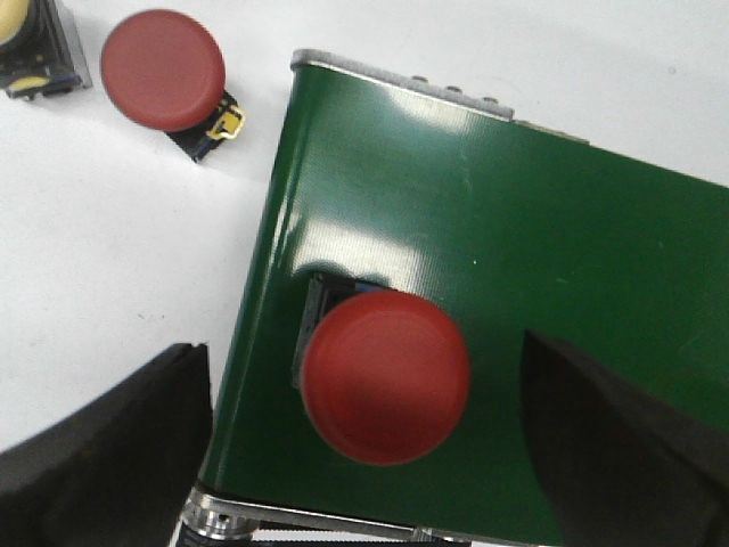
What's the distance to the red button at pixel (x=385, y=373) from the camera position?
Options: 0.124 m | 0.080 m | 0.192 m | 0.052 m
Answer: 0.124 m
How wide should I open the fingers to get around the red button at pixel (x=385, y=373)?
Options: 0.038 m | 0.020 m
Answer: 0.038 m
